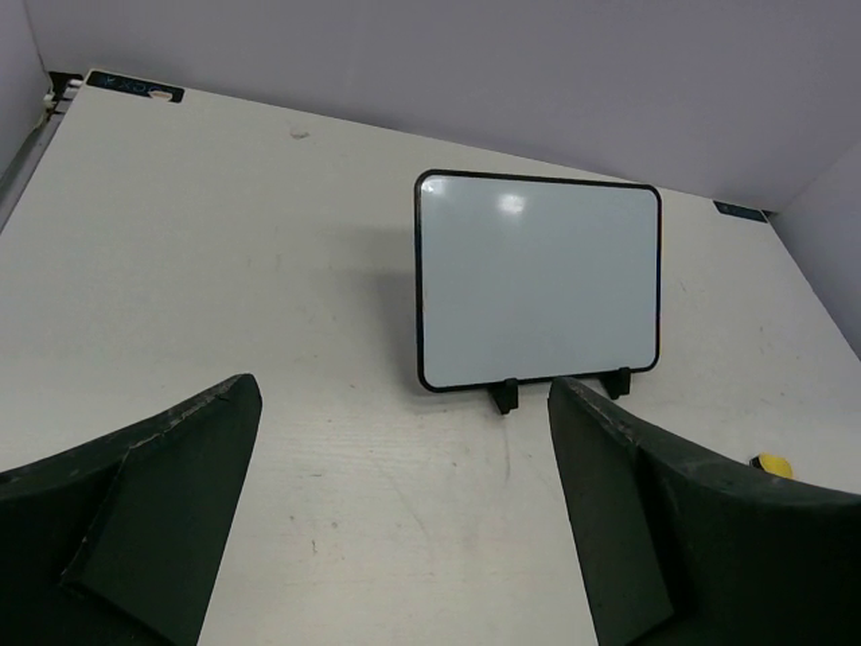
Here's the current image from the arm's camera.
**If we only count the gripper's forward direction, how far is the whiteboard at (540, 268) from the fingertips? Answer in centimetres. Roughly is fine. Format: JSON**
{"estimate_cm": 31}

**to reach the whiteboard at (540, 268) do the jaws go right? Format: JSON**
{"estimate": true}

